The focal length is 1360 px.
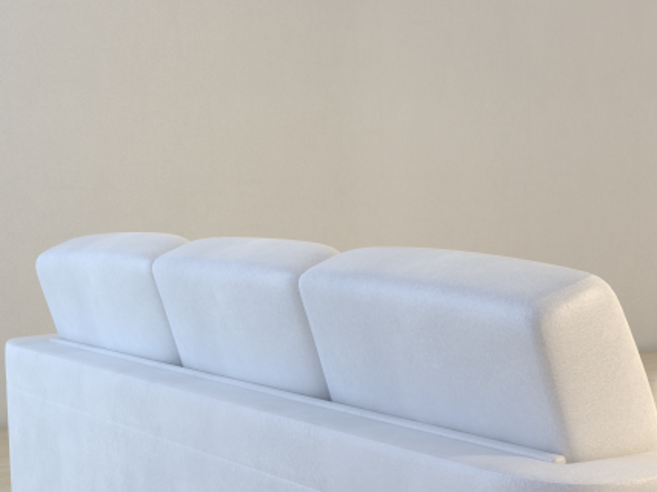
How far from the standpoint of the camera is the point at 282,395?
8.41 ft

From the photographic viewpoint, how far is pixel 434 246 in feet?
21.5

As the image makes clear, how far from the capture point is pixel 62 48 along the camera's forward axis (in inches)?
214

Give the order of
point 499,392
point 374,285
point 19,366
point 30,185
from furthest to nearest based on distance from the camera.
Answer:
1. point 30,185
2. point 19,366
3. point 374,285
4. point 499,392

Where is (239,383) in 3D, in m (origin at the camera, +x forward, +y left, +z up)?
(2.70, 0.18, -0.27)

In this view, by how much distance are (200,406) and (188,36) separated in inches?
133

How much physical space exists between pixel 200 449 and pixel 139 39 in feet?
10.8

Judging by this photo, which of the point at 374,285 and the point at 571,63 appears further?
the point at 571,63

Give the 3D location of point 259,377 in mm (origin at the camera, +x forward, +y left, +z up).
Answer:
(2672, 136, -259)

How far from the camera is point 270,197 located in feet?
19.7

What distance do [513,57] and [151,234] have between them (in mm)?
3963

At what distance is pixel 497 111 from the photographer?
6.73 meters

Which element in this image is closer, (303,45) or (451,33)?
(303,45)

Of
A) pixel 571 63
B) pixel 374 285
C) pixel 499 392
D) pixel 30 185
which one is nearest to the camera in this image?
pixel 499 392

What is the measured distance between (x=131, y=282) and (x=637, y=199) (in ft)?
15.6

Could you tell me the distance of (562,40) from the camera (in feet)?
22.8

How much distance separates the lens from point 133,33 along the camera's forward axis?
5616 mm

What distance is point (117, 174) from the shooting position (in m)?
5.60

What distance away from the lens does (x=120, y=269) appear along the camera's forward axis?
3036 mm

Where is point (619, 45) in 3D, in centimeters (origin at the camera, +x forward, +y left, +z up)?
(716, -146, 100)

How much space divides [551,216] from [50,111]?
2.72 meters

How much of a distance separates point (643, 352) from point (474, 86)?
1.76m
